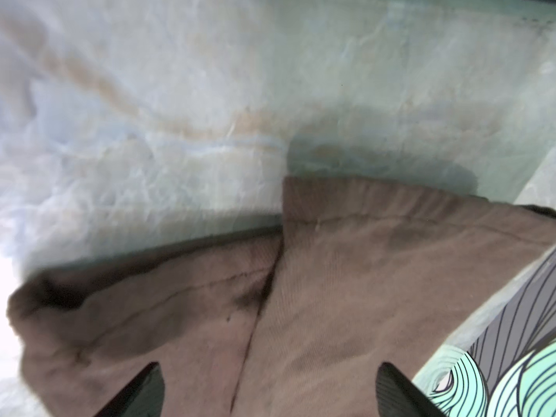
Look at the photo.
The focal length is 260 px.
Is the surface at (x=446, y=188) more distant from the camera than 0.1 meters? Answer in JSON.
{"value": true}
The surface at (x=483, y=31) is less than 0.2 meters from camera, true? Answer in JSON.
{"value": true}
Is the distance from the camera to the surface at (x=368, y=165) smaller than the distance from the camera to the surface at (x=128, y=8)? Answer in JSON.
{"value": false}
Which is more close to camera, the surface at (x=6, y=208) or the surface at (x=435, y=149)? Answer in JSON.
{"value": "surface at (x=6, y=208)"}
